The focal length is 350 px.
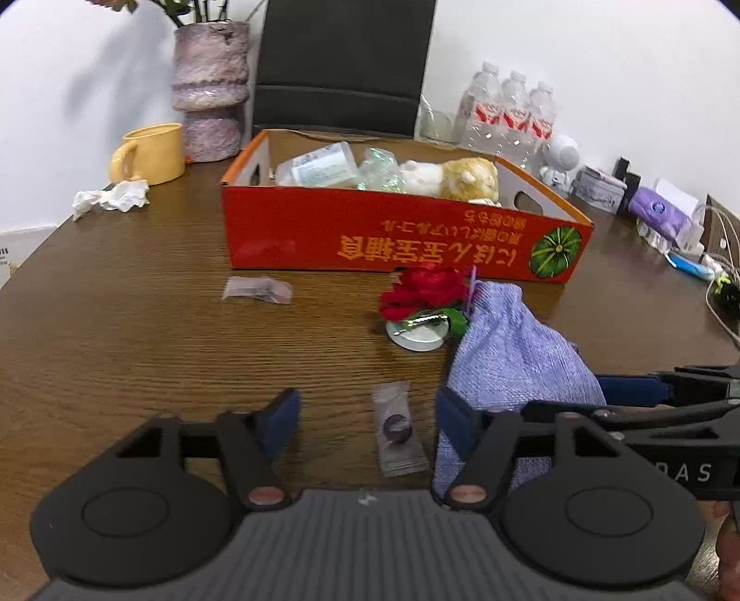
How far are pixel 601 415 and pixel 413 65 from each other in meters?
0.522

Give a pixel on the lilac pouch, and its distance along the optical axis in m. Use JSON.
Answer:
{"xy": [518, 356], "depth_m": 0.187}

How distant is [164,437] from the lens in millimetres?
77

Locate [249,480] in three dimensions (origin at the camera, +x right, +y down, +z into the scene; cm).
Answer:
(-2.5, 3.6, 6.4)

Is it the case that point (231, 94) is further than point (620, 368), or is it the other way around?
point (231, 94)

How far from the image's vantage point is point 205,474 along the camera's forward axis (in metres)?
0.134

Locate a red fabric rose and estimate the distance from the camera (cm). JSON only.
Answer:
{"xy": [428, 291], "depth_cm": 19.5}

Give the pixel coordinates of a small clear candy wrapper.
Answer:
(399,428)

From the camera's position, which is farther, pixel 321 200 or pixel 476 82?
pixel 476 82

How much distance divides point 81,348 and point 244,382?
12.9cm

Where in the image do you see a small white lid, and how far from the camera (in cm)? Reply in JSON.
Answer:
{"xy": [416, 340], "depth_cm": 21.3}

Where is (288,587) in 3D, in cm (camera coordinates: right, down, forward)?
(-1.2, 4.0, 3.7)

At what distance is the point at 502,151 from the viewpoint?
23.51 inches

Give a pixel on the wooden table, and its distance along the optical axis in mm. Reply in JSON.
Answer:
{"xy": [139, 361], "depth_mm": 179}

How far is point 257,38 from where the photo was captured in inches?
17.07

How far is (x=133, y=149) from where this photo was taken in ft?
1.149

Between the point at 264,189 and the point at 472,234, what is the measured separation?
0.163 m

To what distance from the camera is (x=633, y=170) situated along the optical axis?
65.7 cm

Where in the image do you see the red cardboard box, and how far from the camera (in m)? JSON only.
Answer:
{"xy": [398, 241], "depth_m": 0.263}

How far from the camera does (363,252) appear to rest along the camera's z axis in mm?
266

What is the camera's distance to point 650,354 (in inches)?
9.88

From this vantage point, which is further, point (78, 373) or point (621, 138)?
point (621, 138)

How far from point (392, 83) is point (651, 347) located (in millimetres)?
489
